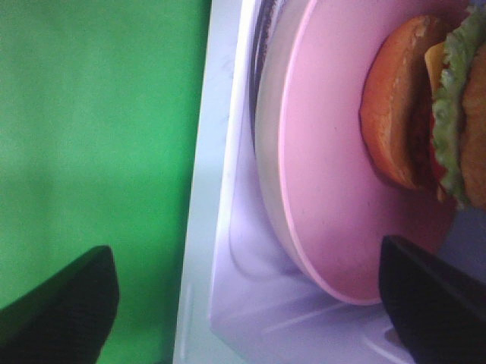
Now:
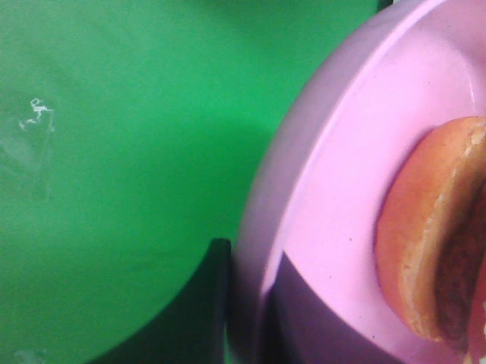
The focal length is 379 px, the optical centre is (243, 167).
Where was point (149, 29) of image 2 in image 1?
out of view
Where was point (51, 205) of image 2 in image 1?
out of view
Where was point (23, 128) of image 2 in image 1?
out of view
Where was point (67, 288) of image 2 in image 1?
out of view
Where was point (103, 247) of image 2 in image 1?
out of view
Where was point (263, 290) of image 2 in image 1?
moved
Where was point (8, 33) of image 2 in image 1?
out of view
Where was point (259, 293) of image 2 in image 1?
moved
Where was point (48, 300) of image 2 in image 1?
out of view
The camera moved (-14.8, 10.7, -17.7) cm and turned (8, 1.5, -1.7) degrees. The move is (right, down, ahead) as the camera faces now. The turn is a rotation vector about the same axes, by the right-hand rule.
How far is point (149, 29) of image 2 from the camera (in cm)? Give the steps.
Same point in image 1: out of view, so can't triangulate
Depth: about 23.6 cm
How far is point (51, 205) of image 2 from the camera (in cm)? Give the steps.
Same point in image 1: out of view, so can't triangulate
Depth: about 21.2 cm
